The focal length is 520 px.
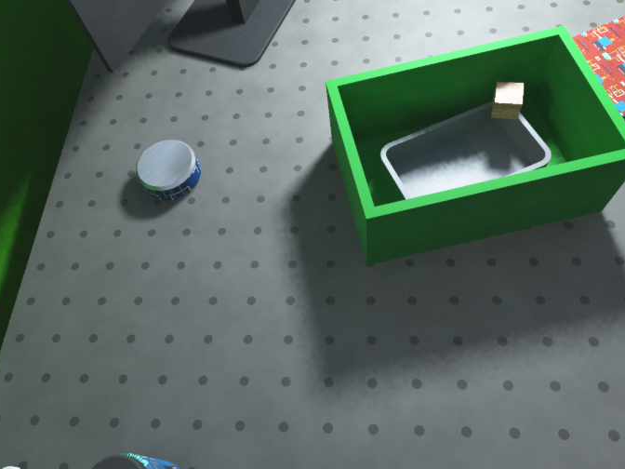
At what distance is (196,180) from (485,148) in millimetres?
397

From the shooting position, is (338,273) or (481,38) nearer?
(338,273)

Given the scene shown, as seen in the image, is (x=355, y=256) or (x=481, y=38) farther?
(x=481, y=38)

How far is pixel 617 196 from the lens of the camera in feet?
2.18

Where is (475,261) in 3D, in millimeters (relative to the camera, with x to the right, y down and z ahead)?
(200, 32, 643)

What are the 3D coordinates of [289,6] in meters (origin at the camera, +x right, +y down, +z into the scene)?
(-0.038, -0.381, 0.876)

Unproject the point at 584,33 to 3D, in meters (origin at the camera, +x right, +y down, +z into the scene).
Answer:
(0.403, -0.299, 0.780)

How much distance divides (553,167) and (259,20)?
54.2cm

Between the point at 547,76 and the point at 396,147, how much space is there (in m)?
0.22

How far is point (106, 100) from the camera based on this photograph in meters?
0.83

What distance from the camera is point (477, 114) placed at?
695mm

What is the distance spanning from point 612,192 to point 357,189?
1.000 ft

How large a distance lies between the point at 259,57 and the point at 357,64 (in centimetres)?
15.7

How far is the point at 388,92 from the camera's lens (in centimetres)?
66.6

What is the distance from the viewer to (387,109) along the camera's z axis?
0.69 m

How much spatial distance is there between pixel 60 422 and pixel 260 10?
685 mm

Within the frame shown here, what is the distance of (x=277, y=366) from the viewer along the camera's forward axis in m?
0.61

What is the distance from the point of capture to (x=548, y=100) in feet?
2.29

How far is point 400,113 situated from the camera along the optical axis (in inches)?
27.88

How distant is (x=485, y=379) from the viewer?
22.77 inches
